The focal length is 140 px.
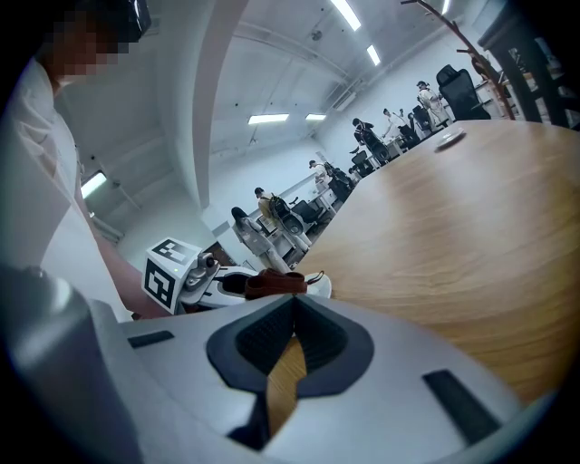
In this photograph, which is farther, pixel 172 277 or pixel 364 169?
pixel 364 169

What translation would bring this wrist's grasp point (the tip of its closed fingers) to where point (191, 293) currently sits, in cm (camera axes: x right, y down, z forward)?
(-13.0, 3.0, 4.4)

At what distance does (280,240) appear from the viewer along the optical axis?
3.43m

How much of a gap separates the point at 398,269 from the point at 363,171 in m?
4.47

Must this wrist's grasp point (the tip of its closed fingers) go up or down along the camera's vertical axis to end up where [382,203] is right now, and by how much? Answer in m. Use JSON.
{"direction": "up", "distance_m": 0.136}

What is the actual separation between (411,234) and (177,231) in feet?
10.64

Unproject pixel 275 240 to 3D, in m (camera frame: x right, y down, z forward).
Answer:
(-0.436, 0.232, 3.335)

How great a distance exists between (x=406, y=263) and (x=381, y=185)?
471mm

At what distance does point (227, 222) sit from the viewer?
270.5 centimetres

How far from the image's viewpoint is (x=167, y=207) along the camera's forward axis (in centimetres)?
221.4

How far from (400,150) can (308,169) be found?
2.79 m

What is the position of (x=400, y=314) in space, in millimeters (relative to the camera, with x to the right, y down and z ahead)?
(113, 88, 112)

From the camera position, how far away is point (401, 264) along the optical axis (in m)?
0.16

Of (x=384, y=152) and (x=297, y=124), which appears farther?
(x=297, y=124)

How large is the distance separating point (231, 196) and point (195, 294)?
327.2 centimetres

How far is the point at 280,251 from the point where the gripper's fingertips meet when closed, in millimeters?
3305

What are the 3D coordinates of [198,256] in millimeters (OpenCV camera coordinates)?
(-150, 39, 191)

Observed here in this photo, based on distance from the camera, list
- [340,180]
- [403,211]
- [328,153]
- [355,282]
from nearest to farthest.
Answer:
[355,282], [403,211], [340,180], [328,153]

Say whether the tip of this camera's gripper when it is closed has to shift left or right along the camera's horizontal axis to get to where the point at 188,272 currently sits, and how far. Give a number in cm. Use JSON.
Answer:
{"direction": "left", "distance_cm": 13.7}

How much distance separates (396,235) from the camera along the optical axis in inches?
8.65

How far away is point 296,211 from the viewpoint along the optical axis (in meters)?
3.68

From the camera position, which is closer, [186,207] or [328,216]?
[186,207]

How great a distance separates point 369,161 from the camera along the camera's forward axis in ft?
11.09

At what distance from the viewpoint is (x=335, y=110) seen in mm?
3887

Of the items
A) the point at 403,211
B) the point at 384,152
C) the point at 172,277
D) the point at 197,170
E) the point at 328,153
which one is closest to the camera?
the point at 172,277

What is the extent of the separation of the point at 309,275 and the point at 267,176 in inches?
147.21

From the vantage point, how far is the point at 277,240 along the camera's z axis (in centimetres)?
337.8
